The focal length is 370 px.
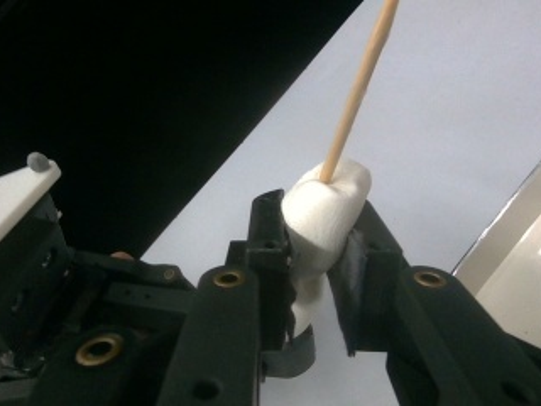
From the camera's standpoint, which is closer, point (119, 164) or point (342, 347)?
point (342, 347)

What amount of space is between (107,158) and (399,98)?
2.578 ft

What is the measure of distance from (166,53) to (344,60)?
1.844 ft

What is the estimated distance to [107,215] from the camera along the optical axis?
38.62 inches

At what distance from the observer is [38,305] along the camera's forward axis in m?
0.141

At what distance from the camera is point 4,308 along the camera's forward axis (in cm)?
12.4

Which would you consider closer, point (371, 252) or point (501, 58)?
point (371, 252)

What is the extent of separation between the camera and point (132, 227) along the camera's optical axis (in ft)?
3.335

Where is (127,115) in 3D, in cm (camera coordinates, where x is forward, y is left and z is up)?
(88.3, 34.3, 21.0)

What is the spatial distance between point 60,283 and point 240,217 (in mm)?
234

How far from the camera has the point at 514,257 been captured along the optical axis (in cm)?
18.9

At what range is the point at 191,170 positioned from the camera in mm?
993

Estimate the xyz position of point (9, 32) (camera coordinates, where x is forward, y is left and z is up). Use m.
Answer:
(0.755, 0.540, 0.352)

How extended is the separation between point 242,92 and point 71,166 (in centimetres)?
46.0

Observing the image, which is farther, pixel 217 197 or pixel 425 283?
pixel 217 197

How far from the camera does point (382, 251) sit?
0.076 m

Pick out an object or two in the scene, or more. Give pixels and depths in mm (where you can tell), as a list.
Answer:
- tray [523,203]: 189 mm
- marshmallow [327,210]: 87 mm
- skewer [357,83]

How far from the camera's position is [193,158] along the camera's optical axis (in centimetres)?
97.9
